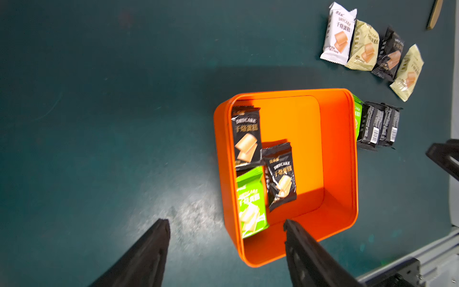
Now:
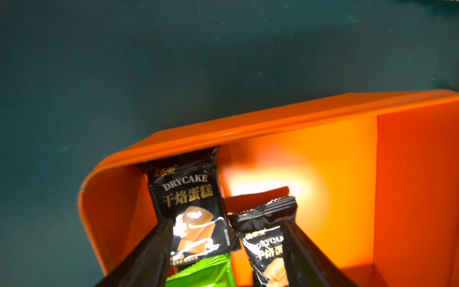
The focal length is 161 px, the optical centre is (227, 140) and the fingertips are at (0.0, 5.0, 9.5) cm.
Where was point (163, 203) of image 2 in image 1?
[236, 131]
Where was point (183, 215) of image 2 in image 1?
[243, 137]
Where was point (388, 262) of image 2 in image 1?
[330, 186]
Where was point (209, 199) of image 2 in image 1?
[255, 131]
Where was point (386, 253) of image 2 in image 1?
[328, 181]
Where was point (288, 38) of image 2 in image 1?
[278, 67]
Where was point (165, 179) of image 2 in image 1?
[237, 118]
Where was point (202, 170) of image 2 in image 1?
[254, 116]
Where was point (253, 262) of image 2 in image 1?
[271, 178]
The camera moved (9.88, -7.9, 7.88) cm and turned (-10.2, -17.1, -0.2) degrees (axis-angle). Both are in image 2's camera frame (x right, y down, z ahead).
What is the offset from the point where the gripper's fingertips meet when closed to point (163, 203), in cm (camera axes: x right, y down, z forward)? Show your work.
In image 1: (236, 131)
Lens distortion: small
With the camera's turn undone = (236, 131) rotated by (10.2, 17.1, 0.2) degrees = (288, 100)
Shift in x = 288 − 163 = 125 px
Pixels from centre = 288 − 227 = 61 px
Depth = (focal length × move right − pixels from centre × move ahead) ÷ shift = (161 × 9.88 − 61 × 7.88) ÷ 125 = (1590.68 − 480.68) ÷ 125 = 1110 ÷ 125 = 8.9 cm
Right of the camera ≈ -3.6 cm
Down from the camera ≈ 3.3 cm
From the fingertips = (right, down, depth) − fingertips = (-3.6, 3.3, 8.9) − (0.0, 5.0, 9.5) = (-3.6, -1.7, -0.6) cm
Would the fingertips close on that exact spot? no
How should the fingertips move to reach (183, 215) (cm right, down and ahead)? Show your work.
In image 1: (243, 137)
Lens distortion: small
With the camera's turn undone = (243, 137) rotated by (10.2, 17.1, 0.2) degrees = (296, 106)
Shift in x = 296 − 183 = 113 px
Pixels from centre = 296 − 227 = 69 px
Depth = (focal length × move right − pixels from centre × move ahead) ÷ shift = (161 × 9.88 − 69 × 7.88) ÷ 113 = (1590.68 − 543.72) ÷ 113 = 1046.96 ÷ 113 = 9.3 cm
Right of the camera ≈ -2.6 cm
Down from the camera ≈ 4.1 cm
From the fingertips = (right, down, depth) − fingertips = (-2.6, 4.1, 9.3) − (0.0, 5.0, 9.5) = (-2.6, -0.9, -0.2) cm
Would the fingertips close on that exact spot? maybe
